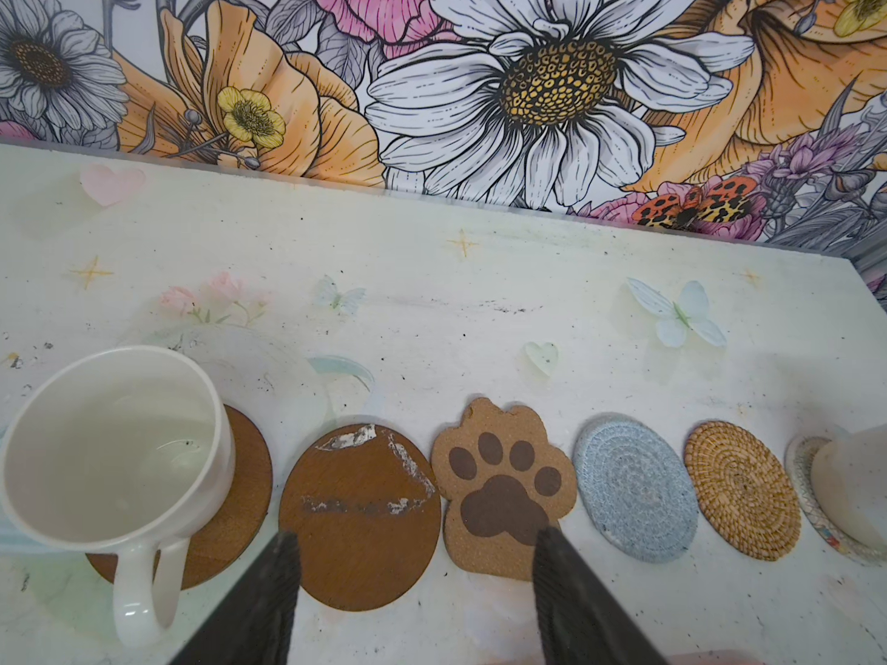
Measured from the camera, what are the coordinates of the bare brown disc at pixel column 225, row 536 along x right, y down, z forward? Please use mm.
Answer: -120, 122, 250
